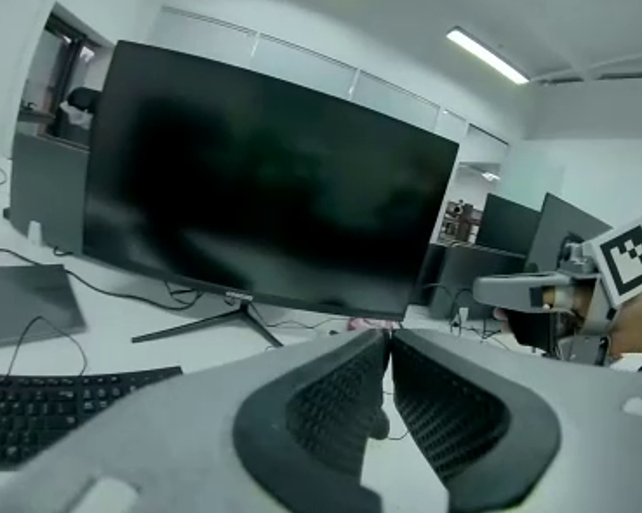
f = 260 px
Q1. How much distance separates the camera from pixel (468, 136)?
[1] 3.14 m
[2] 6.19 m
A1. 1

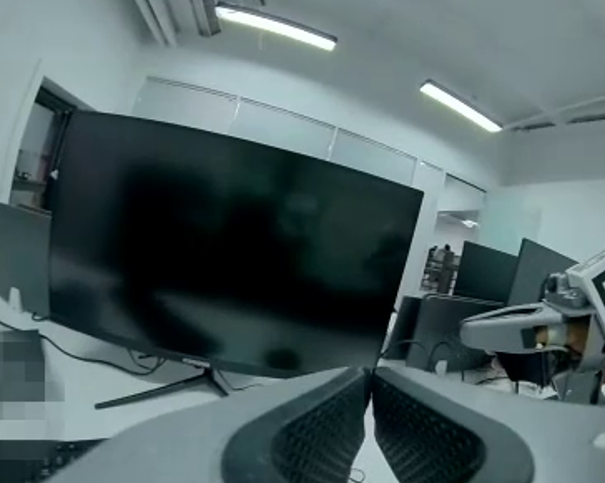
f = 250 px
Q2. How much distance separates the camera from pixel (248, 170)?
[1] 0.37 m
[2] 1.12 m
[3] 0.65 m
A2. 1

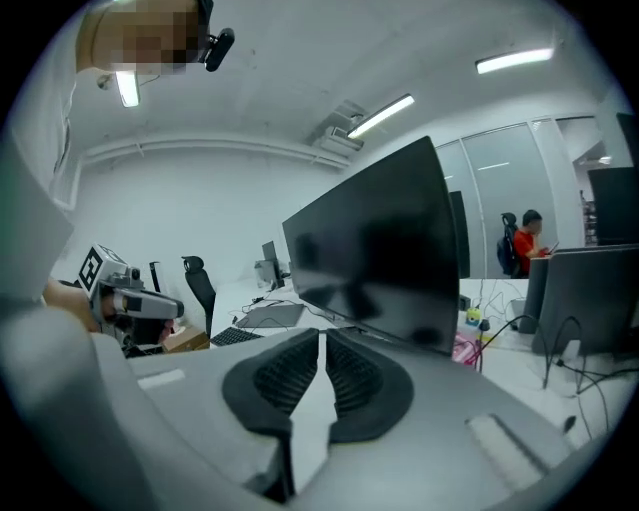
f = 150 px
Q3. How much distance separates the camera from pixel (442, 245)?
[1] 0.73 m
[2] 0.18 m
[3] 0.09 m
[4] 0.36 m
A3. 2

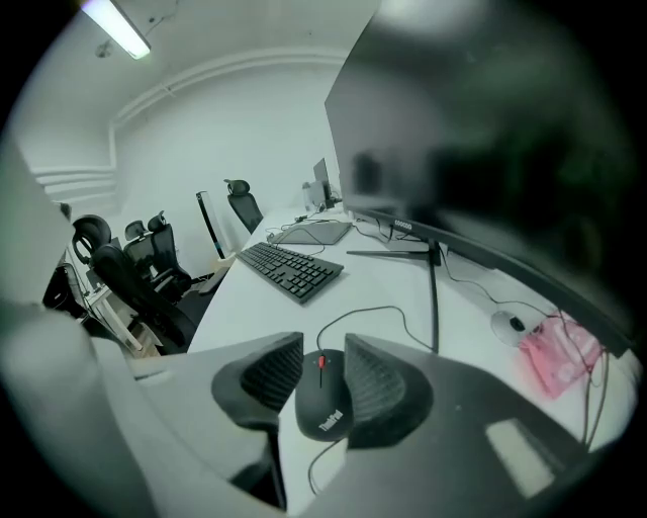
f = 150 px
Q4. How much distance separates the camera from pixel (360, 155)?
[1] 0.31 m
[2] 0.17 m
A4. 1

